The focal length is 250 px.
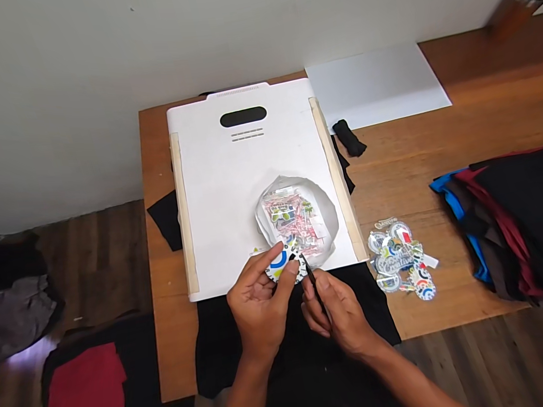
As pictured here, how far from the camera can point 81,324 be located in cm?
141.0

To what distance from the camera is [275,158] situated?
2.055 ft

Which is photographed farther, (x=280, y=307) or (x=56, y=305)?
(x=56, y=305)

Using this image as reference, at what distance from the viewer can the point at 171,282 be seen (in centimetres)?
70.8

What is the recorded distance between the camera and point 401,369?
0.33m

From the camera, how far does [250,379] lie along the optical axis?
1.003 feet

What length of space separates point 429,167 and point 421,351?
1.08m

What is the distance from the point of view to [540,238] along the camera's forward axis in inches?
21.78

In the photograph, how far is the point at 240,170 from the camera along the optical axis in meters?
0.62

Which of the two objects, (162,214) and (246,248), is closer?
(246,248)

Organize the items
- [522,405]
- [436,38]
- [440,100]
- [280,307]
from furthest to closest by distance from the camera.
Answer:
[522,405] > [436,38] > [440,100] > [280,307]

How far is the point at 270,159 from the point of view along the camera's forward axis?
62.7 cm

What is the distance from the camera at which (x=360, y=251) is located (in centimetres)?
55.3

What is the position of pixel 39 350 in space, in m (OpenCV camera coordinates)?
(-1.292, 0.822, 1.417)

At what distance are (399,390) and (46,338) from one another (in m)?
1.87

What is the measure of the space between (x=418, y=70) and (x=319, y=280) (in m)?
0.91

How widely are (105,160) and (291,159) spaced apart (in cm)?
162.3

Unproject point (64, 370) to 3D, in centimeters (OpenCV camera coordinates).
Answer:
(-68.2, 55.0, 83.7)

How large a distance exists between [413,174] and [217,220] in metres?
0.60

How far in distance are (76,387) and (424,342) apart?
4.998 feet

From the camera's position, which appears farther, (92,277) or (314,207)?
(92,277)

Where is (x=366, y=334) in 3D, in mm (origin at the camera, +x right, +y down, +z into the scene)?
(125, 172, 333)

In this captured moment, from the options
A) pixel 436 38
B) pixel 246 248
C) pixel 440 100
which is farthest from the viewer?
pixel 436 38
